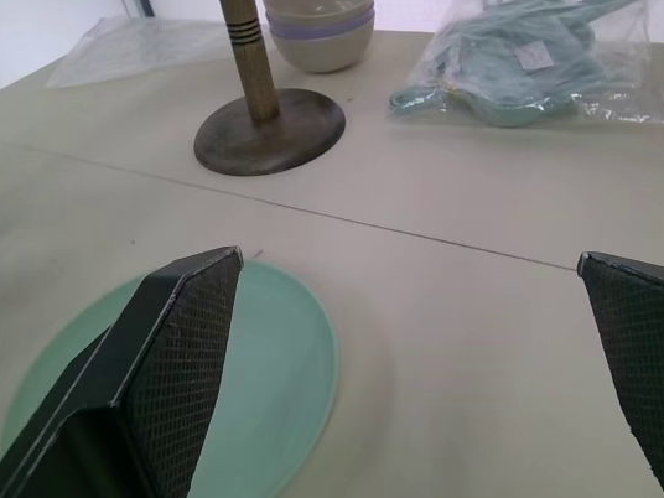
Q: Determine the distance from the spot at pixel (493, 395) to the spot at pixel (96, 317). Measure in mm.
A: Approximately 259 millimeters.
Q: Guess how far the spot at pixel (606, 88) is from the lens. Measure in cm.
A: 44.2 centimeters from the camera.
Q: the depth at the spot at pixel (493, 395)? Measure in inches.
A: Looks like 10.6 inches.
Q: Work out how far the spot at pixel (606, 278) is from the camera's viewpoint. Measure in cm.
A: It's about 9.2 centimeters away.
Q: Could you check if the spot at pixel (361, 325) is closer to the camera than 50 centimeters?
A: Yes.
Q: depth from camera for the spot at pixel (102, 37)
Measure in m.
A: The camera is 0.821 meters from the spot at pixel (102, 37).
